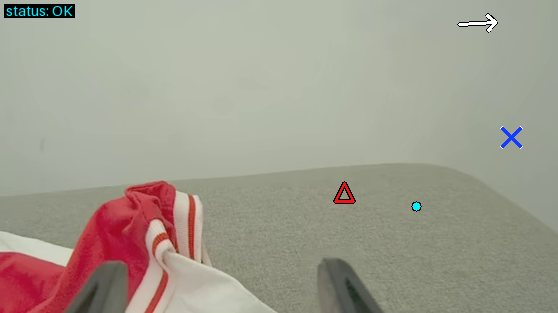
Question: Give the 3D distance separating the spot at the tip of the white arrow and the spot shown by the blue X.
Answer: 177 millimetres

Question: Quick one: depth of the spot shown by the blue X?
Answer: 791 millimetres

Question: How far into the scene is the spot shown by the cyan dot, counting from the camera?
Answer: 442 millimetres

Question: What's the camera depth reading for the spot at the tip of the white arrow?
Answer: 729 millimetres

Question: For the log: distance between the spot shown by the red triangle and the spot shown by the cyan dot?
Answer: 68 millimetres

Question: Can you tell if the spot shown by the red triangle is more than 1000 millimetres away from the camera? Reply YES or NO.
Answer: NO

